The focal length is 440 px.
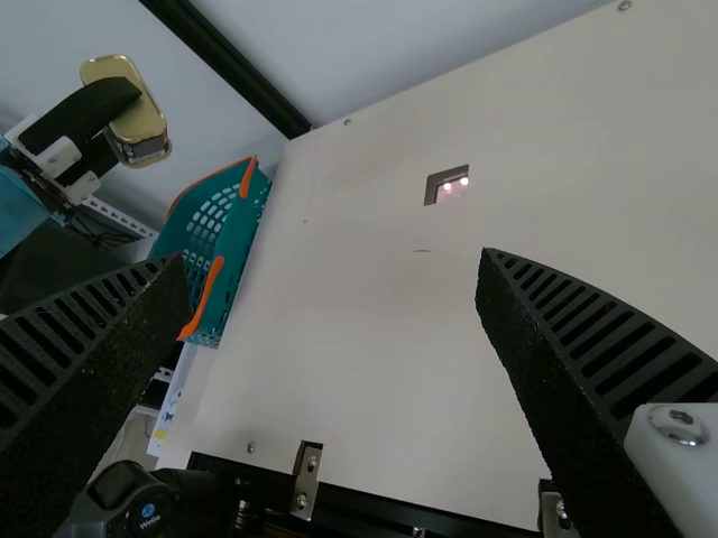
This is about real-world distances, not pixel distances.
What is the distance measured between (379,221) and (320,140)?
0.282 m

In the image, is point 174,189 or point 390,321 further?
point 174,189

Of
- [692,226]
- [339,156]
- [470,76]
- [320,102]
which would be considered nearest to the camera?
[692,226]

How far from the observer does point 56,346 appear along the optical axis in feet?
0.250

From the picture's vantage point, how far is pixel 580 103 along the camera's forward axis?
50.6 centimetres

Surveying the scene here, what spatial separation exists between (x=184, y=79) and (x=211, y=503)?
2.487 feet

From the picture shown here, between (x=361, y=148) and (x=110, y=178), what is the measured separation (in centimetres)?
92.8

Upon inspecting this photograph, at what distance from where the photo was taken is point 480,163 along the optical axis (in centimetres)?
55.9

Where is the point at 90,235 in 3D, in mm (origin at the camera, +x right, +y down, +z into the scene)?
(-812, -98, 1317)

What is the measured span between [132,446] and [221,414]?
65.53 inches

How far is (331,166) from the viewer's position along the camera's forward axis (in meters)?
0.763

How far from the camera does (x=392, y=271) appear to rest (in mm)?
570

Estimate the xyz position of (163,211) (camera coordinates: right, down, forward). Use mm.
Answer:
(-630, -184, 1408)

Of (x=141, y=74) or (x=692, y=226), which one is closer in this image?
(x=692, y=226)

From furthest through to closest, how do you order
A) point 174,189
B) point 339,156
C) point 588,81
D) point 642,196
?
point 174,189 → point 339,156 → point 588,81 → point 642,196

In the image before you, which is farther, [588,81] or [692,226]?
[588,81]

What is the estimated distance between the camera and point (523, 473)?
14.76 inches

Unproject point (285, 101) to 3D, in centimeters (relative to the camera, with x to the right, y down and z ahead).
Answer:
(-14.4, -32.5, 85.3)

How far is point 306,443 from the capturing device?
0.532 meters

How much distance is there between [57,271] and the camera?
1.170 m

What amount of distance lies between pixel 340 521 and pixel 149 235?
3.701ft

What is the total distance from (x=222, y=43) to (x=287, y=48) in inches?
4.33

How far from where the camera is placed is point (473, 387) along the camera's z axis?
0.436m
